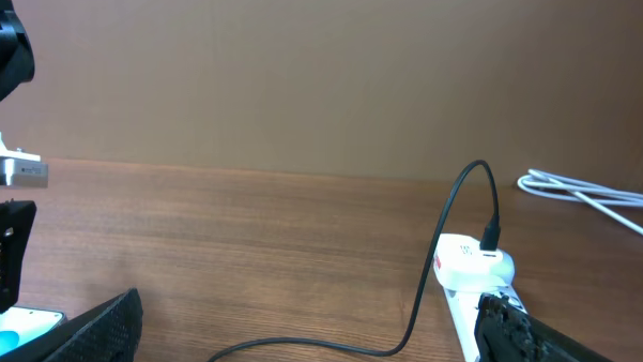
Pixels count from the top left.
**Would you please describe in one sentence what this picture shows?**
A robot gripper's dark fingertips are at the bottom edge of a view of a brown wood-grain table, with a black cable plugged into a white device on the right and a coiled white cable behind it.

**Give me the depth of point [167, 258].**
around 40.5 centimetres

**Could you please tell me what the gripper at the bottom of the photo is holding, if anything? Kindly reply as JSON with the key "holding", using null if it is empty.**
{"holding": null}

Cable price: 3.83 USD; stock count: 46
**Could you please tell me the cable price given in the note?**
The cable price is 3.83 USD.

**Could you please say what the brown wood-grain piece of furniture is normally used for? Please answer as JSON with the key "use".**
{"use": "providing a flat surface to put things on or work at"}

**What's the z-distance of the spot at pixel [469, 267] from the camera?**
around 33.5 centimetres

